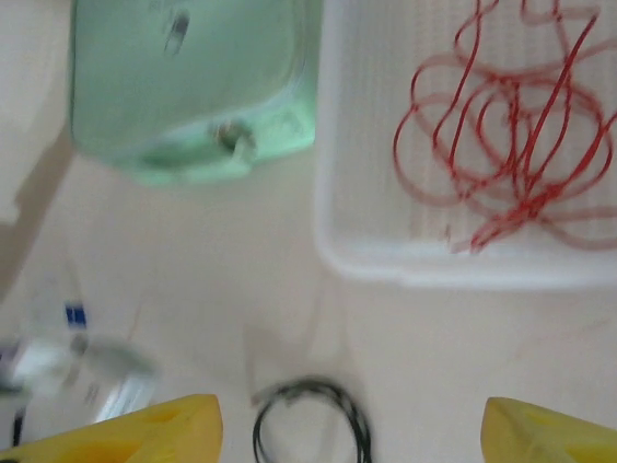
(1) For alignment with the mint-green case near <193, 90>, what lateral step should the arm take? Report lengths in cm.
Solution: 13.8 cm to the left
(2) What side-to-side motion aligns the claw with the basket near <375, 234>? Report lengths in cm.
Solution: 1.6 cm to the right
(3) Along the approach vector, what's the offset from the TCP to the basket near <375, 234>? Report lengths in cm.
Solution: about 21.8 cm
(4) Figure out if the end effector must move up or down in its own image frame to point at the mint-green case.
Solution: up
